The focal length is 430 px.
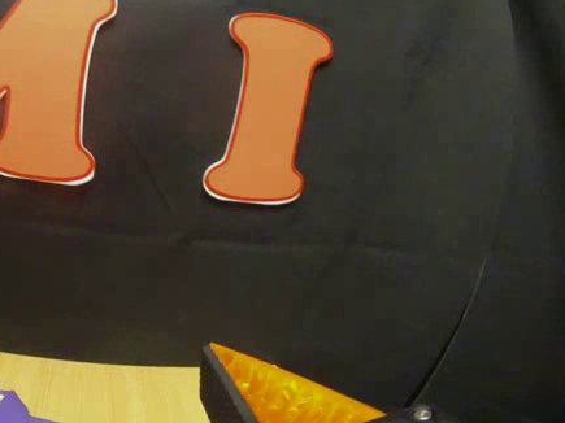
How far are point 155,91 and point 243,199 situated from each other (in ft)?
0.736

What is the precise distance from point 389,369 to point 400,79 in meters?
0.671

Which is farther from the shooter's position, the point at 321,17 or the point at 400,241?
the point at 400,241

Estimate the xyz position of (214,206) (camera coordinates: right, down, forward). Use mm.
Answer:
(-101, -8, 620)

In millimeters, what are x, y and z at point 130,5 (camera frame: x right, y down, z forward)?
(-173, -304, 456)

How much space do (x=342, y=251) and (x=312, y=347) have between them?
0.821 feet

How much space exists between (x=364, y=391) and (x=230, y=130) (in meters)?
0.737

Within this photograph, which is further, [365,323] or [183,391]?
[365,323]

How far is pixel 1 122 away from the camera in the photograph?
1.425 feet

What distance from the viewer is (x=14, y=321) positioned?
0.574 metres

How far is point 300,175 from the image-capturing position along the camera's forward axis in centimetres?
65.7

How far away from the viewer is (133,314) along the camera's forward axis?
2.140 ft

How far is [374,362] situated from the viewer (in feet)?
2.864

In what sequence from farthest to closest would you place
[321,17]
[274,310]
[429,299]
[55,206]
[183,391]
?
1. [429,299]
2. [274,310]
3. [183,391]
4. [321,17]
5. [55,206]

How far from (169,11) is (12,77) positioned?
23.4 centimetres

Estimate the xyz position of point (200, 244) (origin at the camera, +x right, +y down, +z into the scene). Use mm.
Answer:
(-125, 58, 639)

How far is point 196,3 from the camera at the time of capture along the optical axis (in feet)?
1.618

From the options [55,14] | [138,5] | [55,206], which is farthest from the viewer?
[55,206]

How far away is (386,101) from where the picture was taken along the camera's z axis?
0.676m

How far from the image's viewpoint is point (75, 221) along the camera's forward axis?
540 millimetres

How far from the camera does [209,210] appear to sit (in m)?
0.619

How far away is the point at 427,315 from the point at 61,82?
873mm

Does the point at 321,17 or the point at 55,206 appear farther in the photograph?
the point at 321,17
